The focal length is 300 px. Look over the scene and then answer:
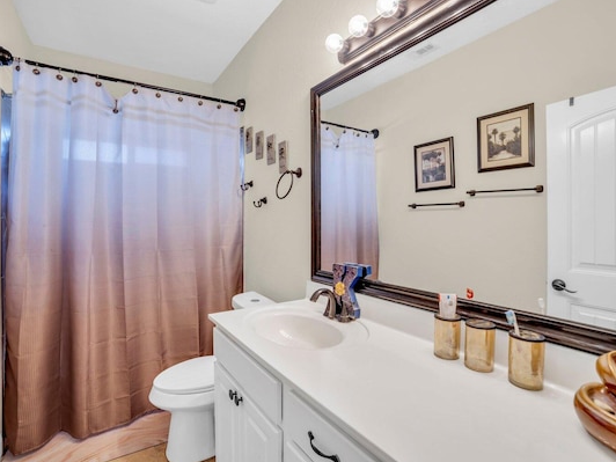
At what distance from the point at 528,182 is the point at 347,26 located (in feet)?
3.25

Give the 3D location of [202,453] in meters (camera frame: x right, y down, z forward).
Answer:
(-0.55, 1.14, 1.55)

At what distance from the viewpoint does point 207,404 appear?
1.46 m

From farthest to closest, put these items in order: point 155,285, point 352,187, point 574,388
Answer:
point 155,285 → point 352,187 → point 574,388

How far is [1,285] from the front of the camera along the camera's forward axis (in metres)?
1.50

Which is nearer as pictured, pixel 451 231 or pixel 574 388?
pixel 574 388

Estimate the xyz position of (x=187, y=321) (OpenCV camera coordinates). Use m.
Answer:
(-0.81, 0.60, 1.98)

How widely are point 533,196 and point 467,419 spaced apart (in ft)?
1.84

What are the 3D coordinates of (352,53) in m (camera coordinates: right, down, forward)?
(0.18, -0.73, 1.25)

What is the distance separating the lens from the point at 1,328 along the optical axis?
150 centimetres

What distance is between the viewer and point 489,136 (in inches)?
35.0

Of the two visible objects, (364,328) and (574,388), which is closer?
(574,388)

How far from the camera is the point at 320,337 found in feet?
3.89

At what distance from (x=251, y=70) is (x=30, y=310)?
1.93 meters

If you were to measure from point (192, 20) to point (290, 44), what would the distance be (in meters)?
0.68

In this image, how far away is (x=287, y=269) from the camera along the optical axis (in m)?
1.73

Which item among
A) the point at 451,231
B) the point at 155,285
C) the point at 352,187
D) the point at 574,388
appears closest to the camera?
the point at 574,388

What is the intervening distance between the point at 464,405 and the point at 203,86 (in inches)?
113

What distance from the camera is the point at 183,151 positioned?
1970 mm

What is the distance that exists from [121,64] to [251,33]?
3.64 feet

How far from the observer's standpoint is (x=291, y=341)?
4.12 feet

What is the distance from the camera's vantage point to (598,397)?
0.59 metres

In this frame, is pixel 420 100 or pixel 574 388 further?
pixel 420 100
